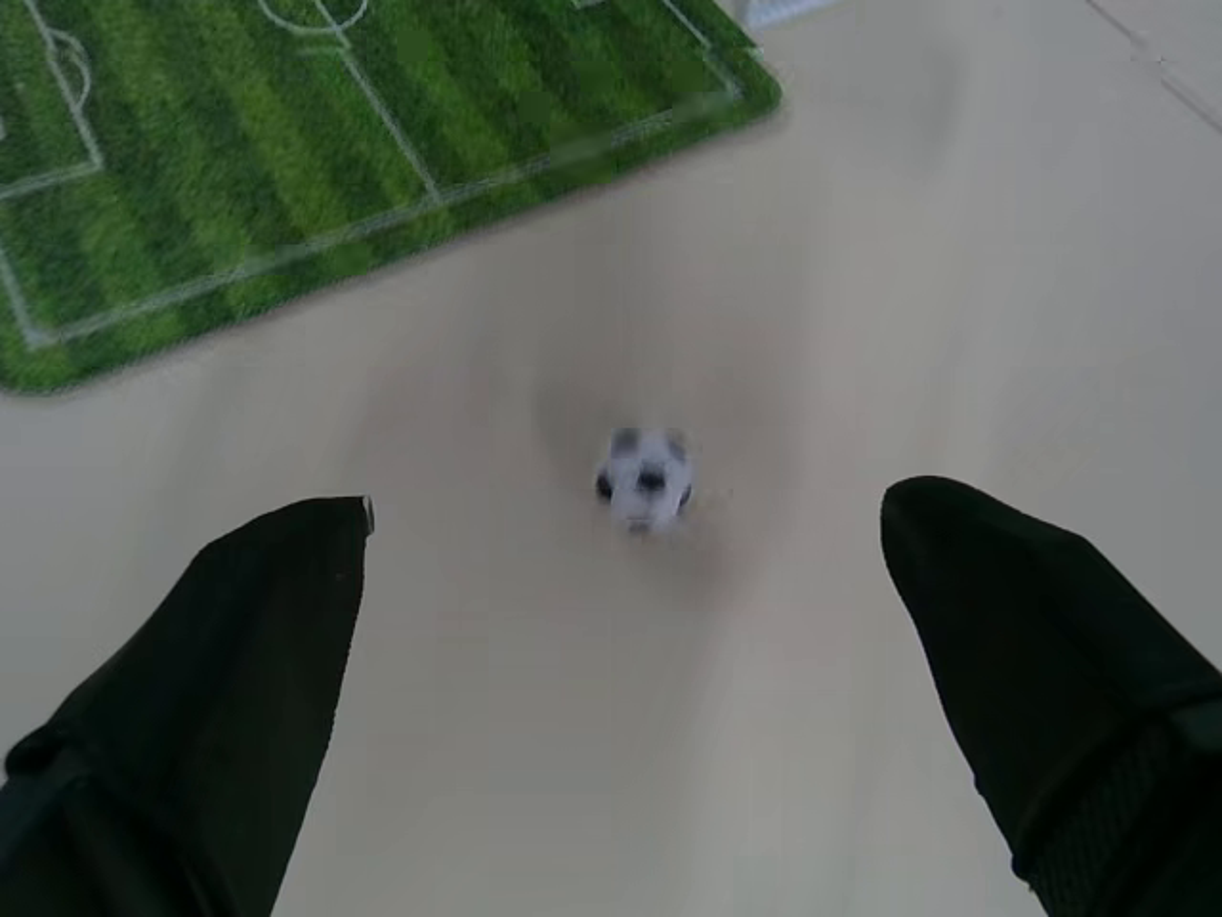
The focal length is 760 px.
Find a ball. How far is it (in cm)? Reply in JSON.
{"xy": [642, 482], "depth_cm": 16.2}
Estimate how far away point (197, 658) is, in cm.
6.2
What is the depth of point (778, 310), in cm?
20.4
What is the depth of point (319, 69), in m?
0.227
